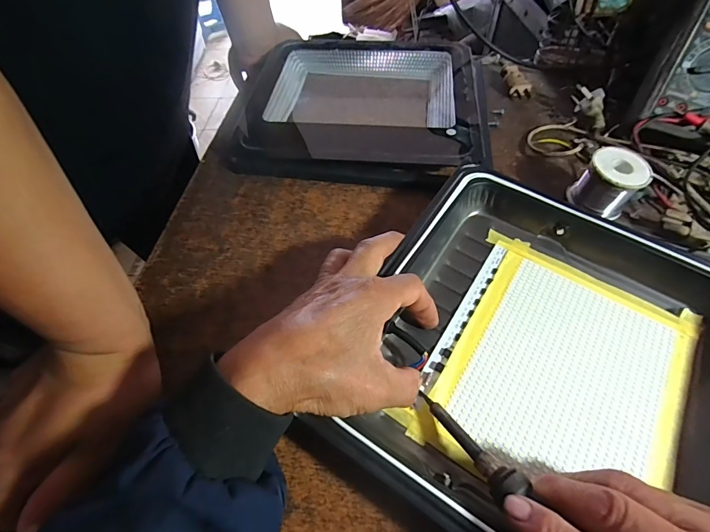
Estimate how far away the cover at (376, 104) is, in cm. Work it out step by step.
Endpoints: (230, 139), (491, 146)
Actual size ≈ 32.6 cm
Size in pixels = √((491 - 230)² + (146 - 139)²) = 261 px
Focal length ≈ 380 px
Distance from the camera = focal length × actual size / size in pixels = 380 × 32.6 / 261 = 47.5 cm
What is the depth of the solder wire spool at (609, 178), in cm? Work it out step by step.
Endpoints: (633, 151), (588, 212)
Actual size ≈ 7.2 cm
Size in pixels = √((633 - 588)² + (212 - 151)²) = 76 px
Distance from the camera = focal length × actual size / size in pixels = 380 × 7.2 / 76 = 36.0 cm
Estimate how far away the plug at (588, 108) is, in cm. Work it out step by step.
Endpoints: (597, 88), (597, 132)
Actual size ≈ 5.2 cm
Size in pixels = 132 - 88 = 44 px
Distance from the camera = focal length × actual size / size in pixels = 380 × 5.2 / 44 = 44.9 cm
